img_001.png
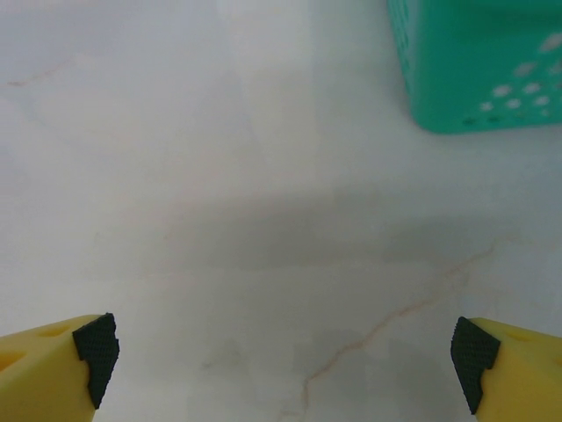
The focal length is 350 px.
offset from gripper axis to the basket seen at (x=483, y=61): 7.2 centimeters to the right / 6.5 centimeters up
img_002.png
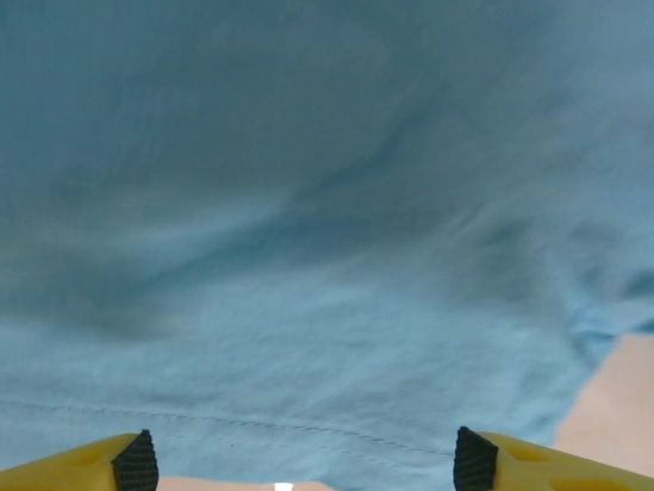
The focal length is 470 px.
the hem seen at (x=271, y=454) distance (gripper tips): 4.8 centimeters
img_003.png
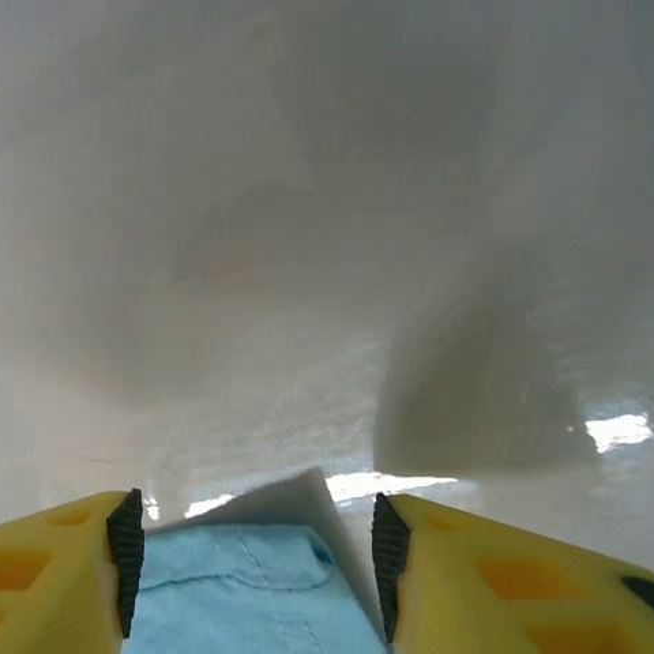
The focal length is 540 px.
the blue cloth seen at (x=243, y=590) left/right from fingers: 0.3 centimeters to the left
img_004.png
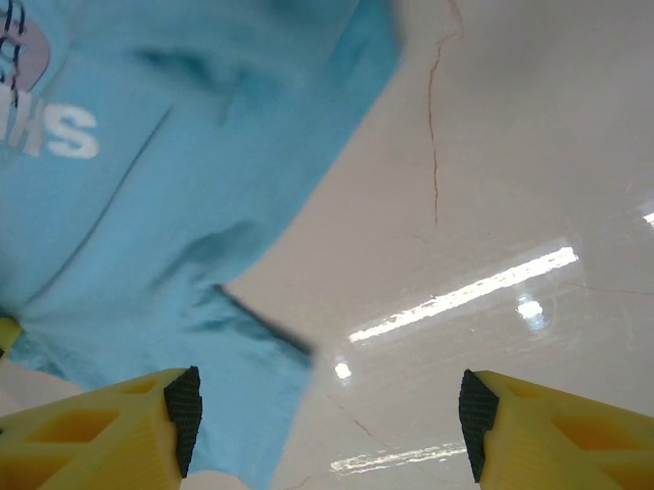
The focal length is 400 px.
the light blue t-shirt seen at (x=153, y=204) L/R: Left
